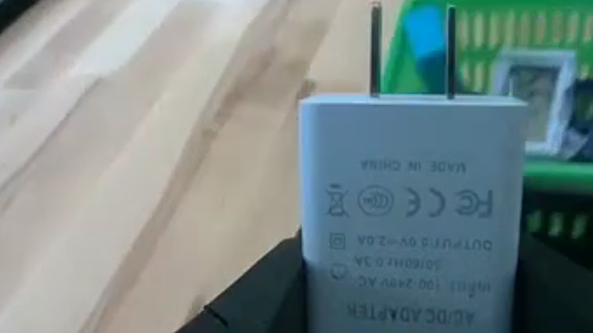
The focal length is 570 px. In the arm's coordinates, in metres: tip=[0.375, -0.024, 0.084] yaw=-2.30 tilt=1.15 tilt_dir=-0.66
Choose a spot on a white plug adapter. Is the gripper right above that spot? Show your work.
White plug adapter: at (412, 251)
Spot straight below the gripper: (409, 259)
Error right in the image ≈ 0.001 m
Error up in the image ≈ -0.010 m
Image right, in the arm's axes = (cos(yaw), sin(yaw)) = (cos(-2.30), sin(-2.30)) = (-0.666, -0.746)
Image up, in the arm's axes = (-sin(yaw), cos(yaw)) = (0.746, -0.666)
Move = error right · image right + error up · image up = 0.001 · (-0.666, -0.746) + (-0.010) · (0.746, -0.666) = (-0.008, 0.006) m
New position = tip + move = (0.375, -0.024) + (-0.008, 0.006) = (0.367, -0.018) m
Length of the move = √((-0.008)² + 0.006²) = 0.010 m
Lined up (within 0.02 m)? 0.010 < 0.02, so yes
